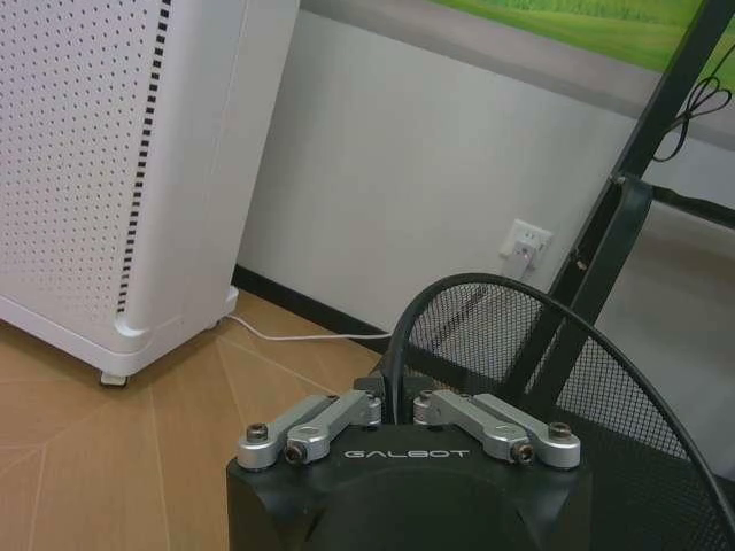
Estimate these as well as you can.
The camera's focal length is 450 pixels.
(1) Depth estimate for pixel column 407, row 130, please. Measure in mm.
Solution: It's about 996 mm away.
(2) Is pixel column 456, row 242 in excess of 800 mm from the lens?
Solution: yes
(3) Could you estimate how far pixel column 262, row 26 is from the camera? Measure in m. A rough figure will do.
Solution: 0.67 m.
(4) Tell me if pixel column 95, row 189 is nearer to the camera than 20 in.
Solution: no
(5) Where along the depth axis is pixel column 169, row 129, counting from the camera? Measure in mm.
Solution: Approximately 580 mm.
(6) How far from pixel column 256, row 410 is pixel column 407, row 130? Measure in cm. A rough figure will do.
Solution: Roughly 66 cm in a straight line.
